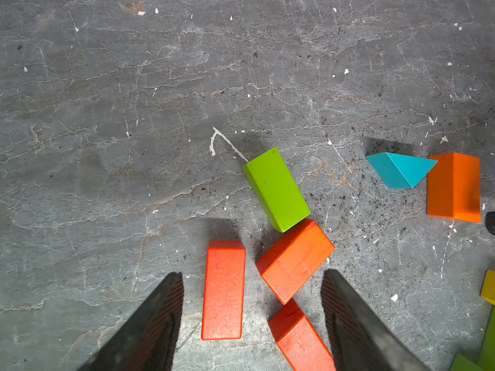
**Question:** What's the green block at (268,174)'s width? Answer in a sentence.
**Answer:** For the green block at (268,174), the width is 3.3 cm.

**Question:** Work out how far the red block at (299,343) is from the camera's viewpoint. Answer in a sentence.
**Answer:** The red block at (299,343) has a depth from the camera of 17.5 cm.

